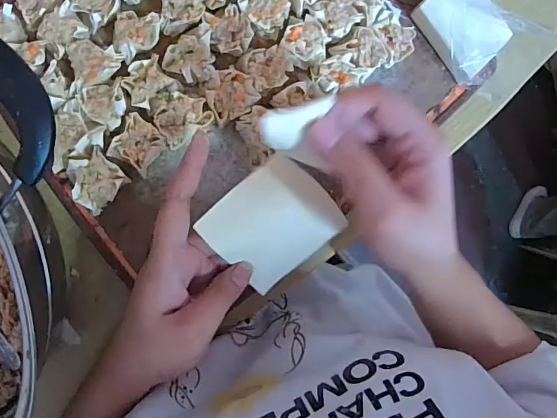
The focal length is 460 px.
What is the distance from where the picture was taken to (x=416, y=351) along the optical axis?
0.910 ft

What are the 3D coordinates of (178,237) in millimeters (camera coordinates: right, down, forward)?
(-58, 17, 267)

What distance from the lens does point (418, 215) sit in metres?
0.240

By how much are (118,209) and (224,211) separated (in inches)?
3.43

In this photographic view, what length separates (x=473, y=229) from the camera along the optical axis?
1.611 metres

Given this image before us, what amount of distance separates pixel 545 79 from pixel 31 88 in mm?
1830

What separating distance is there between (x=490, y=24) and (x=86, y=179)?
1.185 feet

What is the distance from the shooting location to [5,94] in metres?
0.176

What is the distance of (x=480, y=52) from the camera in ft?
1.186

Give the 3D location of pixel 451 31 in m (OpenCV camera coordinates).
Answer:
(0.146, -0.141, 0.341)

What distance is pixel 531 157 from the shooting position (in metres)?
1.609

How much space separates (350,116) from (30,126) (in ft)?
0.522

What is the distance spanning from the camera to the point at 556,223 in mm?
1443

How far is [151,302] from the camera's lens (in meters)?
0.258

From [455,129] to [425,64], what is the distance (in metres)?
0.067

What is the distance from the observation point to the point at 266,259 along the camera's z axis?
11.96 inches

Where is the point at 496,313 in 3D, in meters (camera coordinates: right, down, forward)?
(0.166, 0.082, 0.318)

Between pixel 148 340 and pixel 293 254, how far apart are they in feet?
0.360
